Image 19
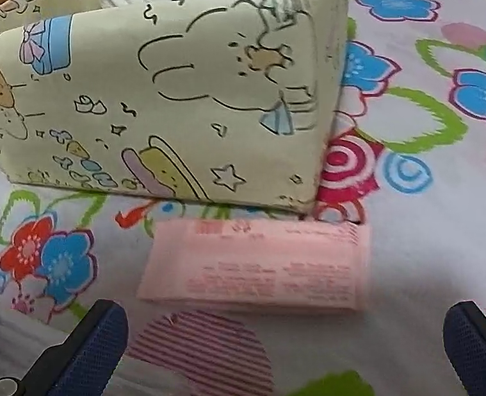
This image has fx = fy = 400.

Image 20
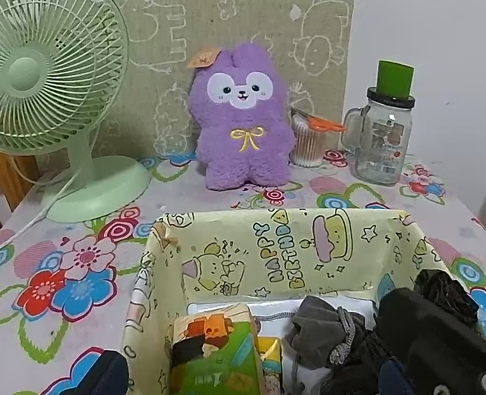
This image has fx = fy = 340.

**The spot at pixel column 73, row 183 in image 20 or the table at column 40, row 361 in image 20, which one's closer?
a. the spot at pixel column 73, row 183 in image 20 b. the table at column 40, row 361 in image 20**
b

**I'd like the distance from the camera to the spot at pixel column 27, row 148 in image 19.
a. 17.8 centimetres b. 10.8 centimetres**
a

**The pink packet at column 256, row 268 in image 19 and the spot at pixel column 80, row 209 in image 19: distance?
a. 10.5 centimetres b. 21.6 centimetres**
a

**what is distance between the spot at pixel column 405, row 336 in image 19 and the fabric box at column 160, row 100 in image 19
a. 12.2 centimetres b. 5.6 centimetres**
a

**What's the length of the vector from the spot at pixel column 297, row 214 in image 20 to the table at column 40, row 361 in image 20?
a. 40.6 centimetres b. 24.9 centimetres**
b

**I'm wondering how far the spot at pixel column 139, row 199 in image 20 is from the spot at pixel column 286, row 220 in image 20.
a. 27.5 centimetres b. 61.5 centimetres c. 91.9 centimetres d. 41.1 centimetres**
a

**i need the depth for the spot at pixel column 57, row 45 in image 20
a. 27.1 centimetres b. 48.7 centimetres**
a

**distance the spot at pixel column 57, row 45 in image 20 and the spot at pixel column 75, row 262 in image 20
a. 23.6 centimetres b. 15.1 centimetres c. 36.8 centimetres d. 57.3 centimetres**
a

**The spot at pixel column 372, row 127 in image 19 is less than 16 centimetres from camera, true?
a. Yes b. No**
b

